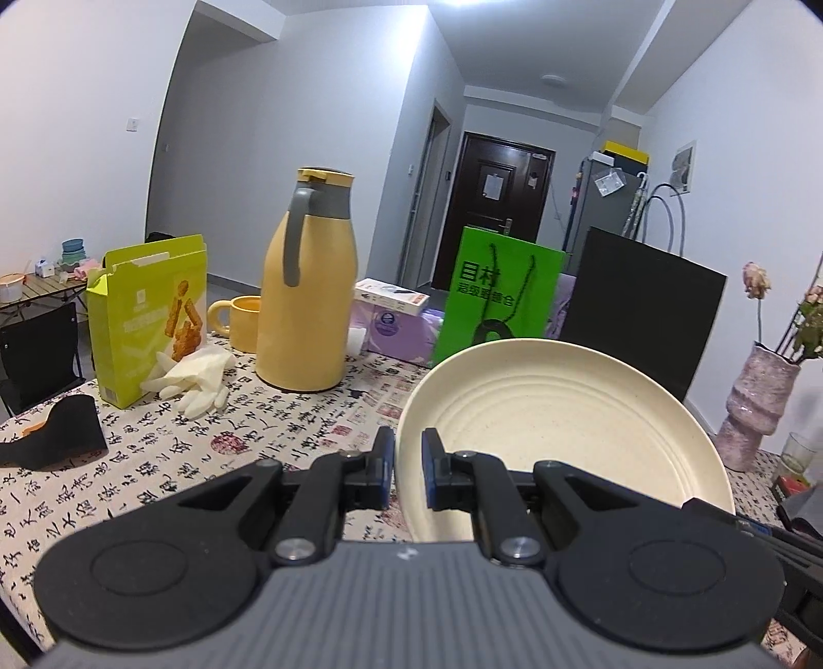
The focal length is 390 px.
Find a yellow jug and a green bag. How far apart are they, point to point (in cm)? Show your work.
Yellow jug: pixel (309, 270), depth ≈ 49.3 cm
Green bag: pixel (504, 279), depth ≈ 62.1 cm
Offset across the image ≈ 29.0 cm
Depth offset = 62.1 − 49.3 = 12.8 cm
Total distance = √(offset across the image² + depth offset²) = √(29.0² + 12.8²) = 31.7 cm
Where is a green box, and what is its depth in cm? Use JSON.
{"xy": [147, 300], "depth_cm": 41.1}
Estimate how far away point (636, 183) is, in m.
2.605
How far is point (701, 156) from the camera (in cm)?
153.5
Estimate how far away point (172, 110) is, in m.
3.065
